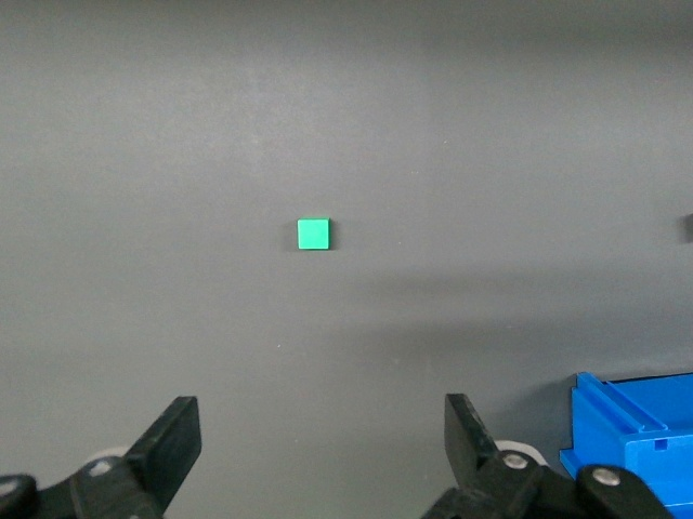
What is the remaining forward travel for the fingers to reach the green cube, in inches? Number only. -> 13.6
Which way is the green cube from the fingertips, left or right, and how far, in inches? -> 1.3 left
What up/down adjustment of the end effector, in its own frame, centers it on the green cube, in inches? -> 2.9 up
